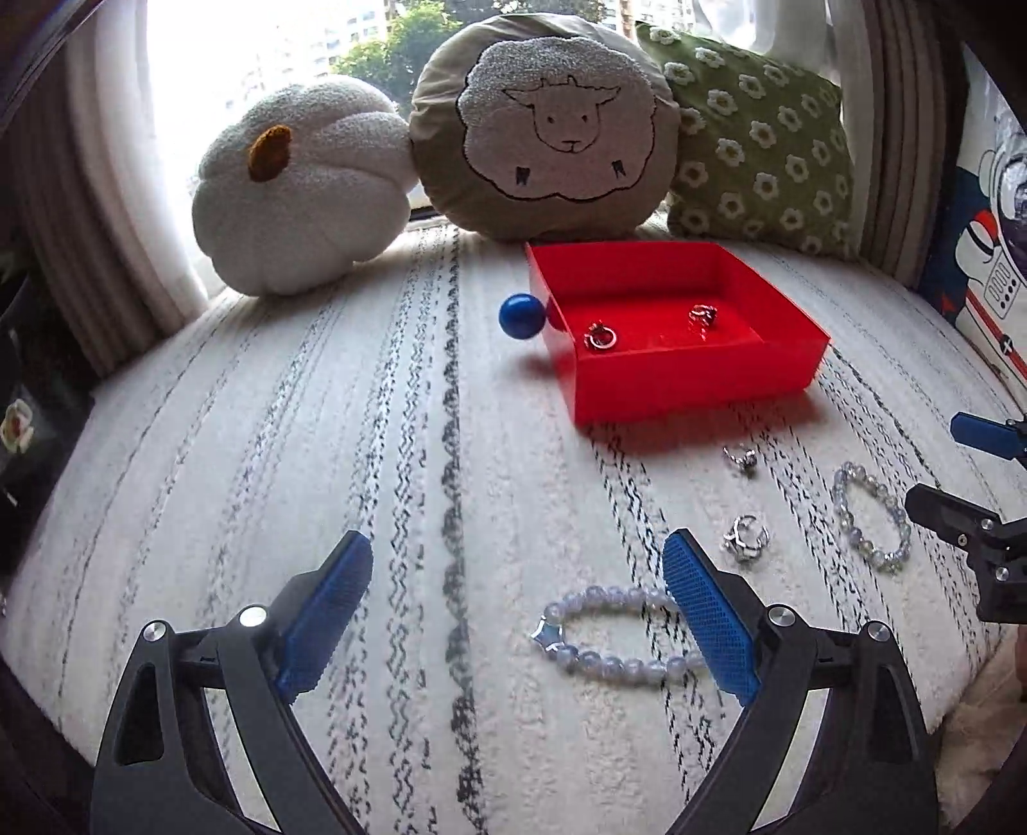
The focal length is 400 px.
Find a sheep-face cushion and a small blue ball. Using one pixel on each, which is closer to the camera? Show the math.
Sheep-face cushion: at (543, 123), depth ~ 35.3 cm
Small blue ball: at (522, 314), depth ~ 26.6 cm
Comparison: 26.6 < 35.3
Closer to the camera: small blue ball
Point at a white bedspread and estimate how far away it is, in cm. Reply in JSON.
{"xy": [376, 404], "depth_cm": 27.7}
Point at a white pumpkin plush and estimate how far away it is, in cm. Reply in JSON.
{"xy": [301, 195], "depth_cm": 35.1}
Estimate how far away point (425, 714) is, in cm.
13.3
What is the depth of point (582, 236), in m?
0.465
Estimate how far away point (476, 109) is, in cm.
34.9
